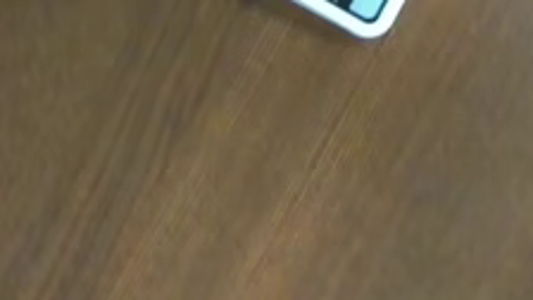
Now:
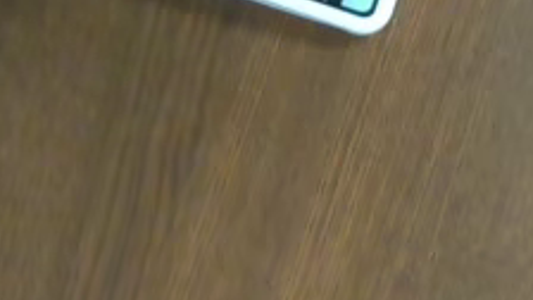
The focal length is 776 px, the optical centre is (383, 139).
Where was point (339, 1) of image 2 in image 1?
[347, 4]
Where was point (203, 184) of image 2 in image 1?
[198, 142]
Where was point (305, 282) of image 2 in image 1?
[272, 244]
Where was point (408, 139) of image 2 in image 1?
[385, 136]
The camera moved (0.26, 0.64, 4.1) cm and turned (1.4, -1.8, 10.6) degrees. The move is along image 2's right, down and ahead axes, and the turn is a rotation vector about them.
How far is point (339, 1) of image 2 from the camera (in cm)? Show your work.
Match in image 1: (347, 4)
Lens distortion: small
Without the rotation = (347, 4) rotated by (-1.4, 1.8, -10.6) degrees = (349, 30)
Disparity in y = 30 − 1 = 29 px
Pixels from centre = 30 − 139 = -109 px
Depth = (focal length × move down − pixels from centre × move ahead) / disparity = (776 × 0.64 − (-109) × 4.1) / 29 = (496.64 − (-446.9)) / 29 = 943.54 / 29 = 32.5 cm
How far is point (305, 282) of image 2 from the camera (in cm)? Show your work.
Match in image 1: (272, 244)
Lens distortion: small
Without the rotation = (272, 244) rotated by (-1.4, 1.8, -10.6) degrees = (319, 279)
Disparity in x = 319 − 305 = 14 px
Pixels from centre = 319 − 383 = -64 px
Depth = (focal length × move right − pixels from centre × move ahead) / disparity = (776 × 0.26 − (-64) × 4.1) / 14 = (201.76 − (-262.4)) / 14 = 464.16 / 14 = 33.2 cm
